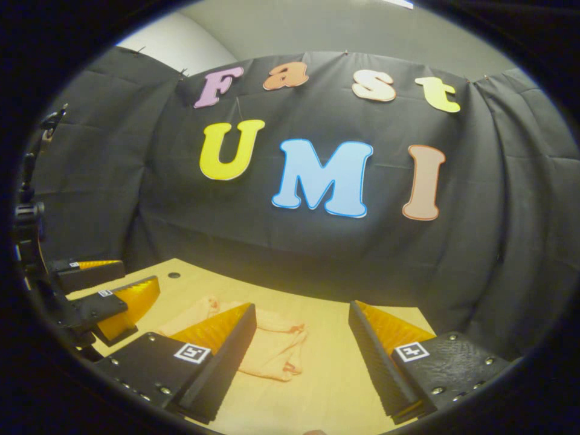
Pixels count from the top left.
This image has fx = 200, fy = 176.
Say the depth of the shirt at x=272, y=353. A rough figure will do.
327 mm.

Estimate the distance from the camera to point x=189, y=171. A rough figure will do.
786 mm.

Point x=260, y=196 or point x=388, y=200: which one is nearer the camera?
Point x=388, y=200.

